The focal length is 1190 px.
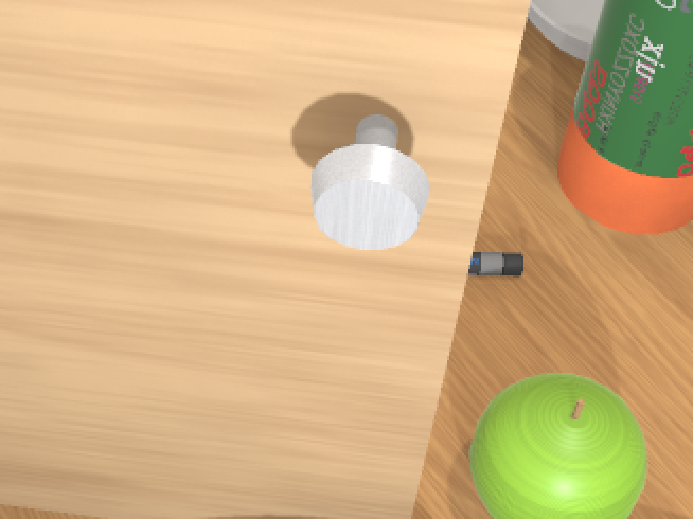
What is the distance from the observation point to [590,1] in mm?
693

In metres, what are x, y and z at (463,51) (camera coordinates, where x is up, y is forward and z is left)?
(0.046, 0.270, -0.026)

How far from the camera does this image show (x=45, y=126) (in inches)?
11.88

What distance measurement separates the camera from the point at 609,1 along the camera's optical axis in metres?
0.527

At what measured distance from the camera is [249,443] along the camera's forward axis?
41.2 cm

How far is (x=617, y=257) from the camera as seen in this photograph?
578 millimetres

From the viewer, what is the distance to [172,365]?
38.0 centimetres

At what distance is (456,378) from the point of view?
528 millimetres

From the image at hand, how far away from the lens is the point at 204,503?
45.1cm

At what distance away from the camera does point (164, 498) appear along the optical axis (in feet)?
1.482
